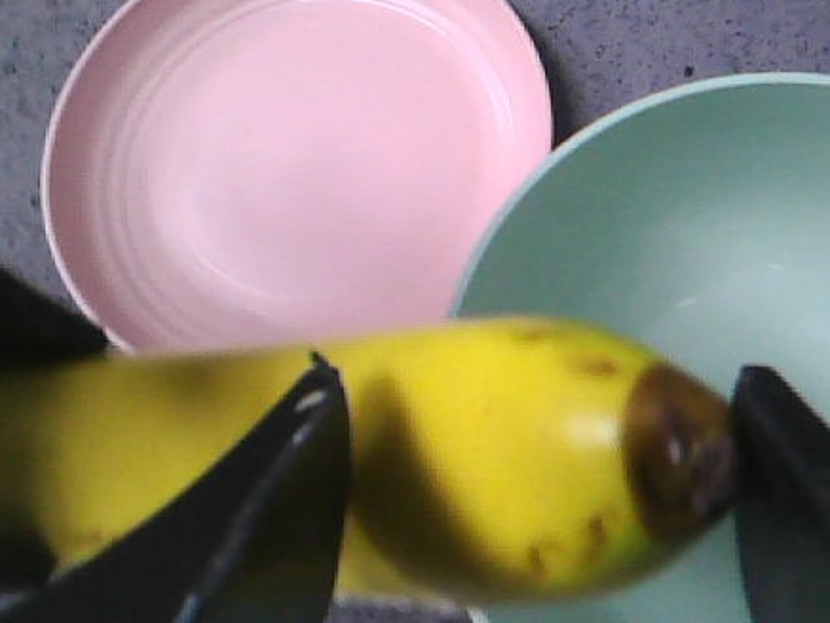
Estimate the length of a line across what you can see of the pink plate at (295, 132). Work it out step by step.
Real size ~ 19.3 cm
Opposite edges: (44, 157), (549, 109)
Apparent size = sqrt((549 - 44)**2 + (157 - 109)**2) = 507 px
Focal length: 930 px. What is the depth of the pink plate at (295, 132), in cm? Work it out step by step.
Depth = focal length * real size / apparent size = 930 * 19.3 / 507 = 35.4 cm
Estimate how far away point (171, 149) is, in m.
0.379
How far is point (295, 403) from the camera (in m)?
0.104
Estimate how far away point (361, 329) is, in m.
0.338
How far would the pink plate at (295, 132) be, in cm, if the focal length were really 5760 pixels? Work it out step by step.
Depth = focal length * real size / apparent size = 5760 * 19.3 / 507 = 219.3 cm
